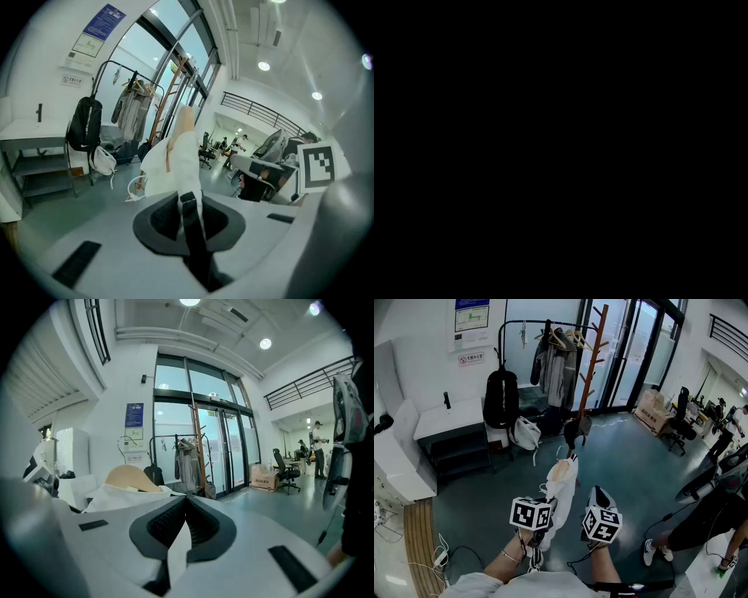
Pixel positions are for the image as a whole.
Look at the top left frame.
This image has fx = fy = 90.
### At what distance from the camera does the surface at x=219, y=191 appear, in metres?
Roughly 2.122 metres

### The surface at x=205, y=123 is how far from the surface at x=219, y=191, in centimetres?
Roughly 300.4 centimetres

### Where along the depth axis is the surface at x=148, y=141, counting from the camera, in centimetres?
Roughly 81.0 centimetres

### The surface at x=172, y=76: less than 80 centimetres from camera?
No

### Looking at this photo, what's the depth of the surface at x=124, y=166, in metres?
Roughly 1.397 metres

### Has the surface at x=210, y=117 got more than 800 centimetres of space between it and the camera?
No

